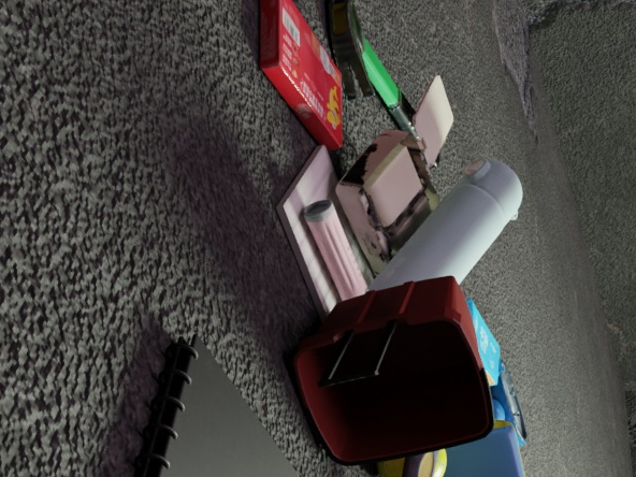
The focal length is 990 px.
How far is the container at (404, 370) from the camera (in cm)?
77.2
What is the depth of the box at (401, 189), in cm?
98.8
